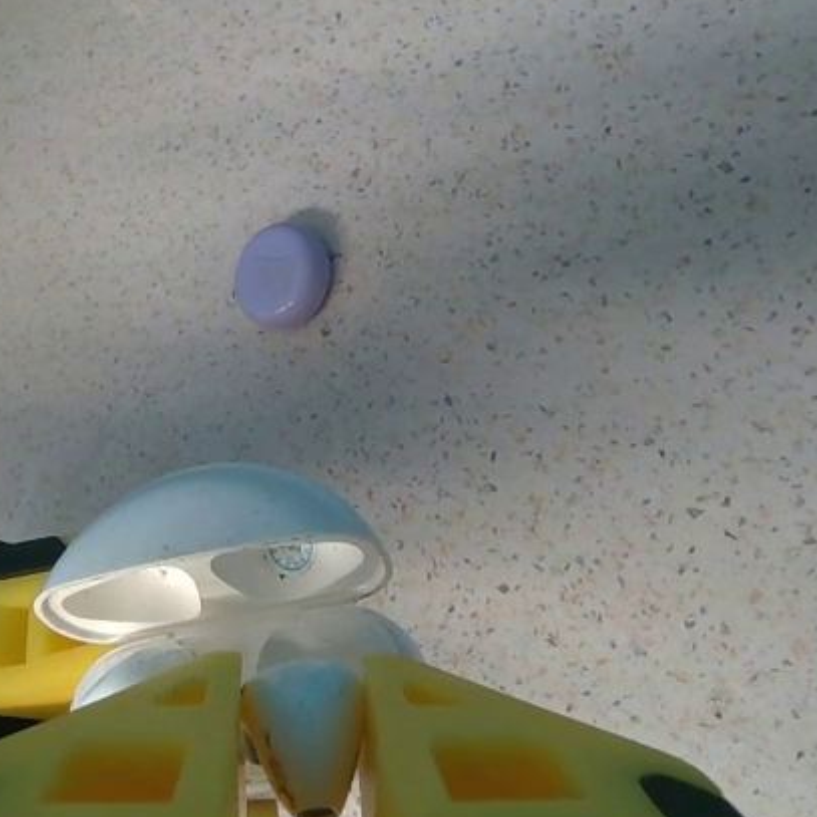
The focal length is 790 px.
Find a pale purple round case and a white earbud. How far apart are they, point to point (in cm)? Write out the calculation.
Pale purple round case: pixel (286, 276), depth ≈ 34.9 cm
White earbud: pixel (310, 753), depth ≈ 8.1 cm
Difference in the image plane ≈ 9.3 cm
Depth difference = 34.9 − 8.1 = 26.8 cm
Straight-line distance = √(difference in the image plane² + depth difference²) = √(9.3² + 26.8²) = 28.4 cm
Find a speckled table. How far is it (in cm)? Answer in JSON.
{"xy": [653, 215], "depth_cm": 27.0}
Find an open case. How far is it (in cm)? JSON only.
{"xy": [213, 557], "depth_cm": 9.6}
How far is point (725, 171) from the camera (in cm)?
25.6
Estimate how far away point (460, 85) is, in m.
0.328
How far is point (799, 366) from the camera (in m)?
0.236
